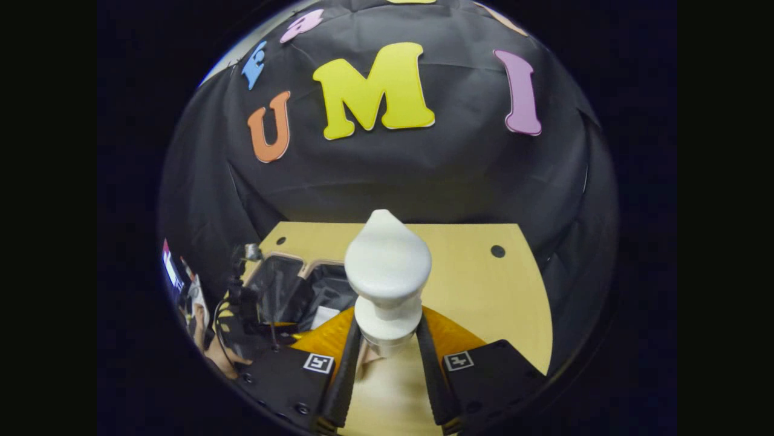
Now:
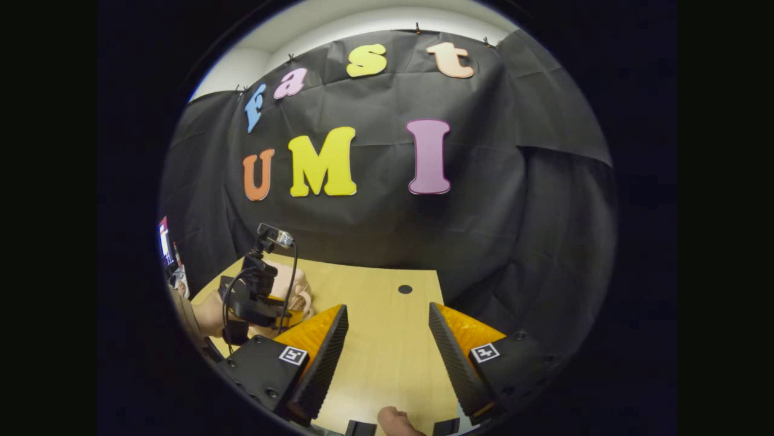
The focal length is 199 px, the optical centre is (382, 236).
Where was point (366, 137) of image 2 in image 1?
[438, 56]
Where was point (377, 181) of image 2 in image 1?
[463, 109]
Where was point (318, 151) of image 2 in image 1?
[365, 73]
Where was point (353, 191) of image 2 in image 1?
[430, 121]
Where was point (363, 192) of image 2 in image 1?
[443, 124]
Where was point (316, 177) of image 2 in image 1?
[366, 106]
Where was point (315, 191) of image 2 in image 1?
[367, 126]
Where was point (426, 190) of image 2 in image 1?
[522, 129]
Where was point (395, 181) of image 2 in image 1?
[488, 111]
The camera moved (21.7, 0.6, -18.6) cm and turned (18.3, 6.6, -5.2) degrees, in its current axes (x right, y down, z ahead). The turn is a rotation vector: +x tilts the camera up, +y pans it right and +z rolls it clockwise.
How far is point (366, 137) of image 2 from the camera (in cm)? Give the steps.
Same point in image 1: (438, 56)
Lens distortion: too large to triangulate
Estimated depth ≈ 66.7 cm
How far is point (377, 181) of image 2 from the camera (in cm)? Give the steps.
Same point in image 1: (463, 109)
Lens distortion: too large to triangulate
Estimated depth ≈ 71.9 cm
